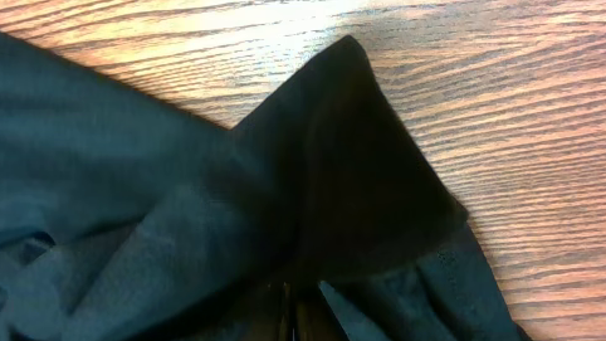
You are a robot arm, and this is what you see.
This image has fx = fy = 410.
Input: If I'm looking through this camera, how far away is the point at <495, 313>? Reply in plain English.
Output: The estimated depth of the point at <495, 313> from the camera is 0.191 meters.
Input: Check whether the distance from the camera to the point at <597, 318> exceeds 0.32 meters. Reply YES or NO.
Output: NO
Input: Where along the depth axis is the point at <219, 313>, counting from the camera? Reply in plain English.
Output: Looking through the camera, the point at <219, 313> is about 0.211 meters away.
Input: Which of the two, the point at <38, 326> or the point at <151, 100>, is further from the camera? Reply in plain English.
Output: Of the pair the point at <38, 326> and the point at <151, 100>, the one farther out is the point at <38, 326>.
